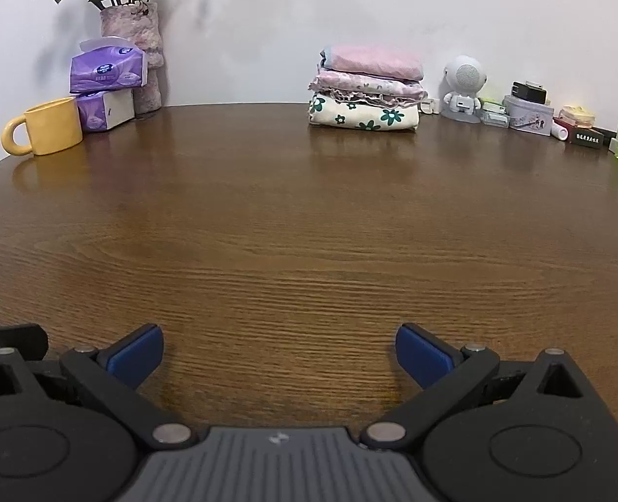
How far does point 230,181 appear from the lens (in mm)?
345

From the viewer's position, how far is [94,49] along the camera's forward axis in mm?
500

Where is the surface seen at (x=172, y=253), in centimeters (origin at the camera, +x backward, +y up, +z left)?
(-23.8, -0.2, 9.3)

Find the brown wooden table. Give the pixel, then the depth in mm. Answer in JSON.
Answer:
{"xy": [281, 225], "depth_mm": 275}

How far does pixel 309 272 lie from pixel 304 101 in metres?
0.60

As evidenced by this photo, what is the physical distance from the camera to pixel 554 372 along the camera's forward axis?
7.5 cm

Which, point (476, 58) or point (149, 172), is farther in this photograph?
point (476, 58)

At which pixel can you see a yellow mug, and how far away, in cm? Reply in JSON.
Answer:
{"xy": [45, 134], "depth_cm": 44.3}

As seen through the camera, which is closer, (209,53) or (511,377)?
(511,377)

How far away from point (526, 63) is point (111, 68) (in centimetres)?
83.3

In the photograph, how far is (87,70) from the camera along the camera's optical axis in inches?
19.15

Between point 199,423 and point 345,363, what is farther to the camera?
point 345,363

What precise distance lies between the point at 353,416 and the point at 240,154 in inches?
13.60

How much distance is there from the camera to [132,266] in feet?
0.73

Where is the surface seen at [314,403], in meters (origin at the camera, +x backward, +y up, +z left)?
(-0.147, -0.065, -0.003)

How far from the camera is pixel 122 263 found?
0.23 meters

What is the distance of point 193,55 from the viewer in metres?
0.69

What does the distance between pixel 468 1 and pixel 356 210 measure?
0.63 meters

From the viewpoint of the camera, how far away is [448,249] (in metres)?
0.25
